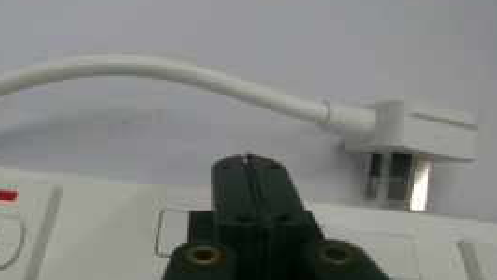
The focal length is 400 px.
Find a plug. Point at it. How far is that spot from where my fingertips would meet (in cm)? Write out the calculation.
Where the fingertips would meet: at (238, 195), depth: about 11.4 cm
Plug: at (421, 132), depth: about 13.0 cm
Forward = object depth - fingertip depth = 13.0 - 11.4 = 1.6 cm
Right of the fingertips: about 6.1 cm
Down from the fingertips: about -1.9 cm
Distance = sqrt(forward^2 + right^2 + down^2) = sqrt(1.6^2 + 6.1^2 + (-1.9)^2) = 6.6 cm
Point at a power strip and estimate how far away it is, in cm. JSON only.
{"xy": [41, 241], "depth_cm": 10.5}
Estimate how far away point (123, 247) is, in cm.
10.7
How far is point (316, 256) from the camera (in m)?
0.070
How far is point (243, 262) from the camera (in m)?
0.076
